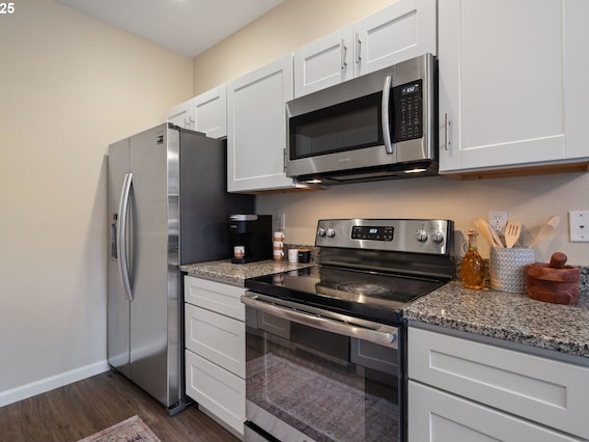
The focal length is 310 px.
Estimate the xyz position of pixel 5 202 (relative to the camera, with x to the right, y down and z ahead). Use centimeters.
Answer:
(-191, -12, 209)

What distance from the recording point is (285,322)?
1.35 metres

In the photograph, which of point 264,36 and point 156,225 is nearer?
point 156,225

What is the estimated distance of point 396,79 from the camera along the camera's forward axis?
134 cm

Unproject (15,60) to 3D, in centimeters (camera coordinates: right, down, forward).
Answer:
(-188, -108, 213)

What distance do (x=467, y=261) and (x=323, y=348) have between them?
705mm

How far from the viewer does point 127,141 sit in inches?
88.3

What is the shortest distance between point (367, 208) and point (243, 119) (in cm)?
100

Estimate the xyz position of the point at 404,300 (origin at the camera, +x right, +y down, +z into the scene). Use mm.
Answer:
(409, 293, 1149)

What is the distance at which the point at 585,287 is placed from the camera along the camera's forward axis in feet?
3.90

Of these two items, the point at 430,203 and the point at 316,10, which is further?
the point at 316,10

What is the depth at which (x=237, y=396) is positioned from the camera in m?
1.61

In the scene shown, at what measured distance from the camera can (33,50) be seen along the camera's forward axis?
7.22ft

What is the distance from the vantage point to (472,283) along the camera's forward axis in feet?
4.27

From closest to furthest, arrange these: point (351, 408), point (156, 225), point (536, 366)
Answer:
point (536, 366), point (351, 408), point (156, 225)

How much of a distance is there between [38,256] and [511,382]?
9.06 feet

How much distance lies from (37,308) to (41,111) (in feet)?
4.55

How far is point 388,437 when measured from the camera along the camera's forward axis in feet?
3.44

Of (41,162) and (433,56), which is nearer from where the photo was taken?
(433,56)

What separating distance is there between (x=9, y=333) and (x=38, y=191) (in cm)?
97

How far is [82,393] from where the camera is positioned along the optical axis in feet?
7.16

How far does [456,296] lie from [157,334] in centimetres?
173

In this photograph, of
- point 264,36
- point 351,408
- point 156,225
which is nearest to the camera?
point 351,408
